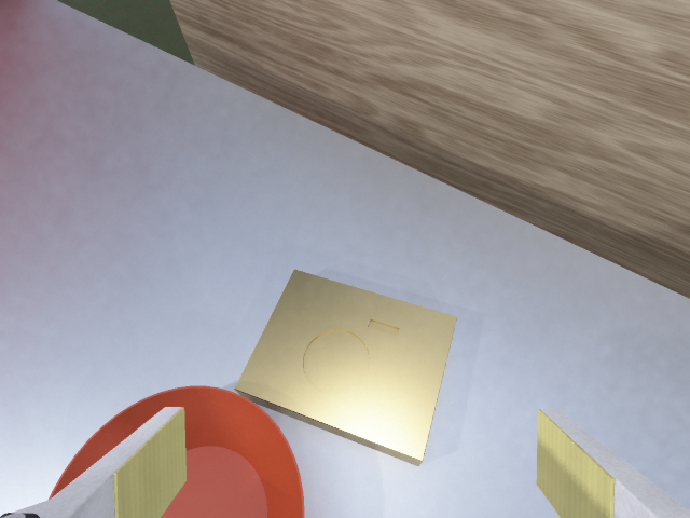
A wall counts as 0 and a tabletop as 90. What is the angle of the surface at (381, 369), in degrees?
90

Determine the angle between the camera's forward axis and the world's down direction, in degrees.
33

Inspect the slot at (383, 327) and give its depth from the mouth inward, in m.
0.003

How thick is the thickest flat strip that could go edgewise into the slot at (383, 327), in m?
0.007

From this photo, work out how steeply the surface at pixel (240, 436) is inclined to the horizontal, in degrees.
54

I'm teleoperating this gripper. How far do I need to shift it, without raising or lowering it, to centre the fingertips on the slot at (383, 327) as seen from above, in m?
0.114

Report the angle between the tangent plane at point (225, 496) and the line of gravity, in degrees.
90

